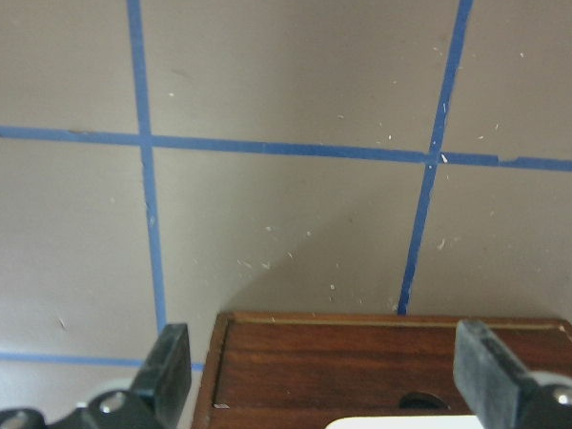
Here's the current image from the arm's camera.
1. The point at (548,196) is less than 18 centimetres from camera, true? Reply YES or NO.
NO
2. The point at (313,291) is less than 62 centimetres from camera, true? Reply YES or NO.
YES
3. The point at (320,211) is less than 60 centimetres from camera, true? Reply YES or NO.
YES
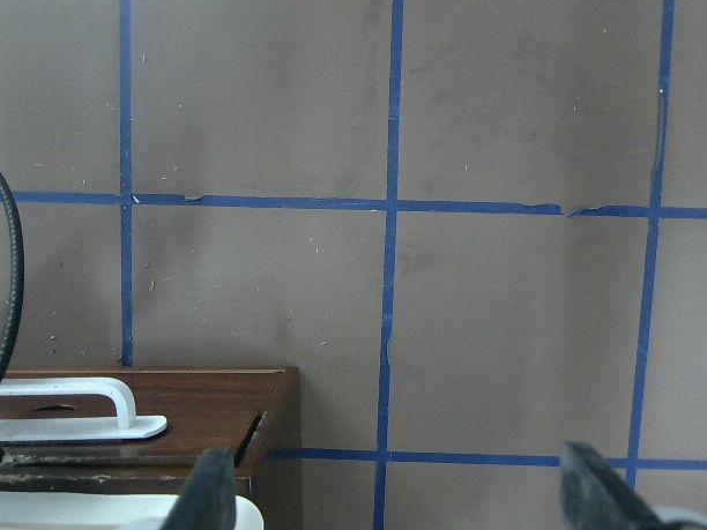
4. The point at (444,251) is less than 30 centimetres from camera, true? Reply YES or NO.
NO
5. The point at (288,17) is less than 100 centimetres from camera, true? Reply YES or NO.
YES
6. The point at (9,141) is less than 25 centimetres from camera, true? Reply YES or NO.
NO
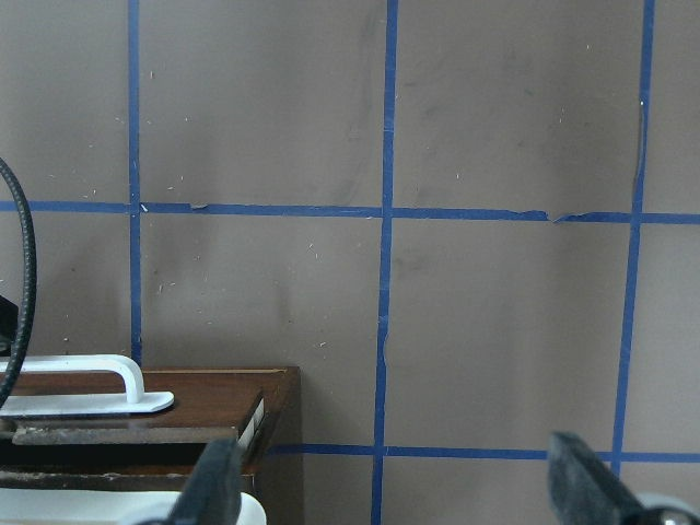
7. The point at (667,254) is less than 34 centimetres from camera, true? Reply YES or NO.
NO
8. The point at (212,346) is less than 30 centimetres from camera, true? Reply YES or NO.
NO
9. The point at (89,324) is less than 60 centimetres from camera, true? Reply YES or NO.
YES
